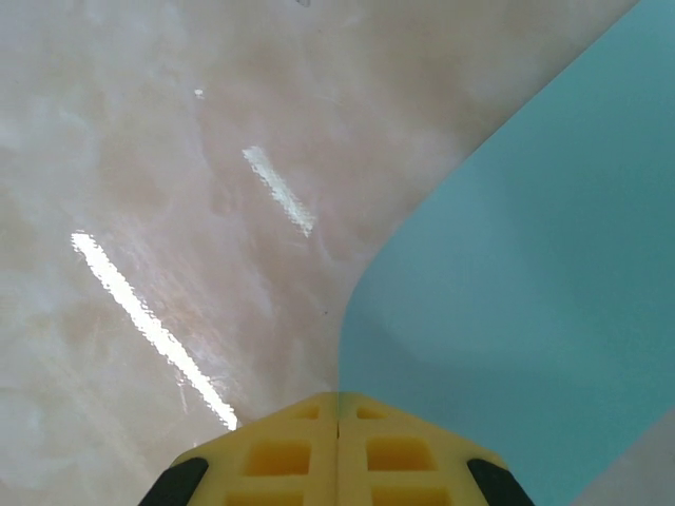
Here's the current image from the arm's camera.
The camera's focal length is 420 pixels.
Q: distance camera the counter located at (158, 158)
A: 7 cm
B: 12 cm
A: B: 12 cm
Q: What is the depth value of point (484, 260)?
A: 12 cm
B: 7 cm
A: A: 12 cm
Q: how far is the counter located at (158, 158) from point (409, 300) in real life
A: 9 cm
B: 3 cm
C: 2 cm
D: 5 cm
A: A: 9 cm
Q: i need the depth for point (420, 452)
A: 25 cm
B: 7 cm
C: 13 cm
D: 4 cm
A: B: 7 cm
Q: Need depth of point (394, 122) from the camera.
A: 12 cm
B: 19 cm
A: A: 12 cm
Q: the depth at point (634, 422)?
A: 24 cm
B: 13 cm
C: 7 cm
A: B: 13 cm
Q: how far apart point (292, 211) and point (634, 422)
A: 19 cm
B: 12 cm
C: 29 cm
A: B: 12 cm
